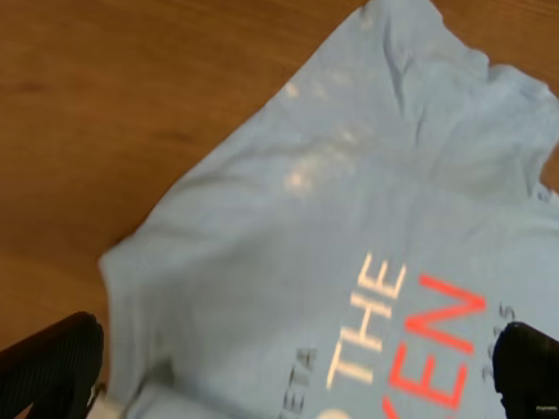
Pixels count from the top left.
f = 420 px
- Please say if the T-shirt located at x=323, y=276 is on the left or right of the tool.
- Going by the photo, right.
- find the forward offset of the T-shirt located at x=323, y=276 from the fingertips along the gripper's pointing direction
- The T-shirt located at x=323, y=276 is 17.4cm ahead.
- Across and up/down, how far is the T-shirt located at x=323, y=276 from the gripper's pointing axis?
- Shift 1.6cm to the right and 11.7cm down.
